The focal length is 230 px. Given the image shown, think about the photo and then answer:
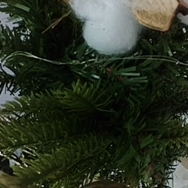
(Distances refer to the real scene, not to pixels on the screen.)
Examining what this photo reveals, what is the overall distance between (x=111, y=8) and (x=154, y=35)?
2.4 cm

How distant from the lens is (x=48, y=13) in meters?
0.14

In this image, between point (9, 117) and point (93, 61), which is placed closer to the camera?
point (9, 117)

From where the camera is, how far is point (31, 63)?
13.9 centimetres

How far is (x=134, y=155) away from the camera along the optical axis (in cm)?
9.7

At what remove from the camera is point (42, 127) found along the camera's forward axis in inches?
4.04

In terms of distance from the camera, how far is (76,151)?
0.10 meters

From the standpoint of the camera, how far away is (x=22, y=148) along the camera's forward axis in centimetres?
9.5

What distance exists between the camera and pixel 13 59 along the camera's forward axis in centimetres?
13.5

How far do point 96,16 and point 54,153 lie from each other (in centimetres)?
6.5

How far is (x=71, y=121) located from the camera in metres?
0.11

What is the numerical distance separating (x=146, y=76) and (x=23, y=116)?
6.5 centimetres

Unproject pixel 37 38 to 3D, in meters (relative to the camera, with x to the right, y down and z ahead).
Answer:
(-0.037, -0.036, 0.144)

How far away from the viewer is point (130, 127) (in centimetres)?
10.4

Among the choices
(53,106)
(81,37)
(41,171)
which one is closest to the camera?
(41,171)

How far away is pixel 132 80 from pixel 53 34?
59 mm

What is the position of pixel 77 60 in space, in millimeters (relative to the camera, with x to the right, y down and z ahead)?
(-10, -21, 139)

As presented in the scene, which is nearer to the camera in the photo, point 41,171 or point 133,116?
point 41,171

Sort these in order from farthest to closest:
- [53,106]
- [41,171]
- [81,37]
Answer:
[81,37]
[53,106]
[41,171]

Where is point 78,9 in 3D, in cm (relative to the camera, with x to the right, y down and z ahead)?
(-0.8, -4.1, 10.7)

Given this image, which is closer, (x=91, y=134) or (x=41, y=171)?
(x=41, y=171)

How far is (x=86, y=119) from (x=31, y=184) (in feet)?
0.16
